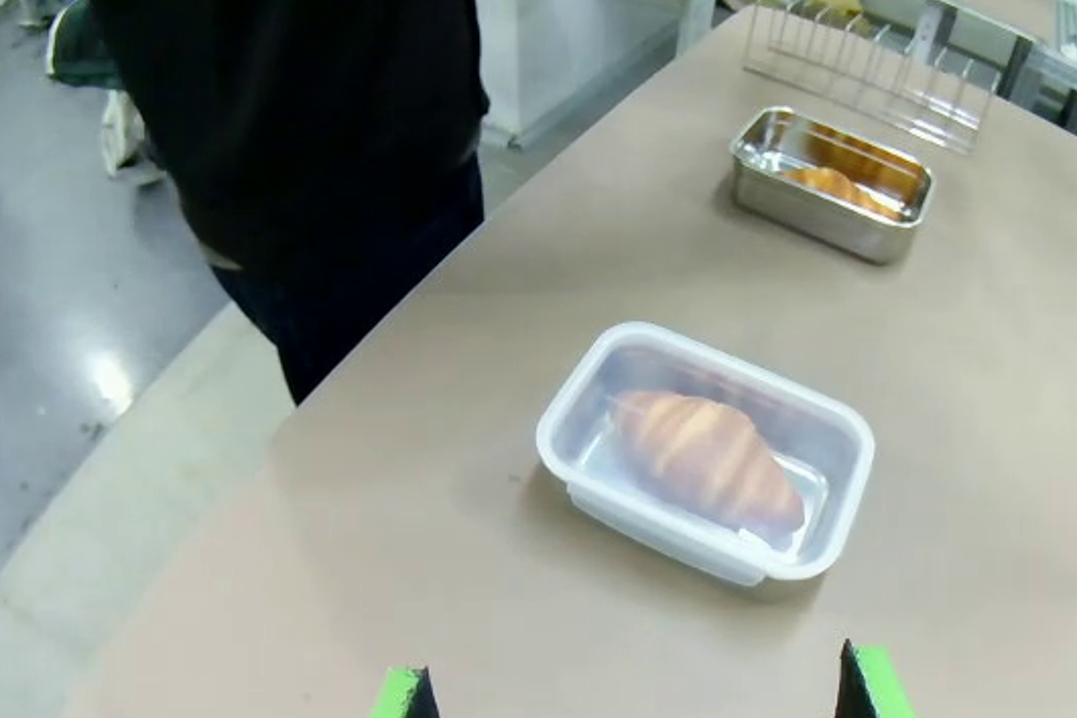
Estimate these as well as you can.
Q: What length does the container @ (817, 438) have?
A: Probably 19.6 centimetres.
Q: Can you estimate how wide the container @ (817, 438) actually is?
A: About 13.3 centimetres.
